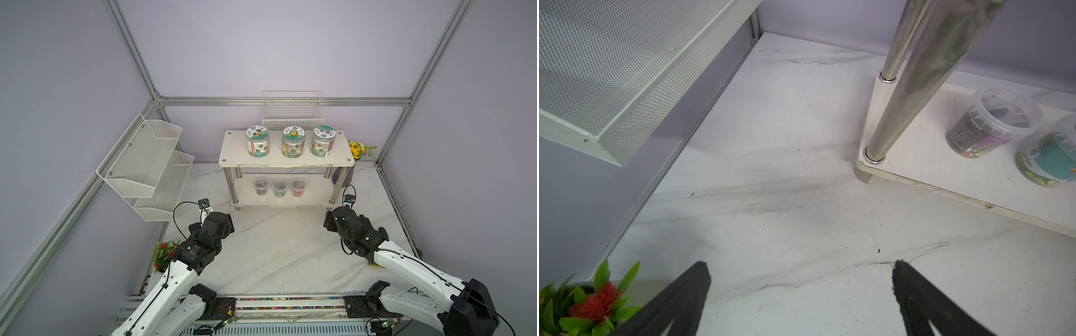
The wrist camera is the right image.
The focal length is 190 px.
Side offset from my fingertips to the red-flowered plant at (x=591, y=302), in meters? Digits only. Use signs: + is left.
0.164
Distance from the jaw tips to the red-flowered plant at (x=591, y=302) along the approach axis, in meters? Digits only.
0.023
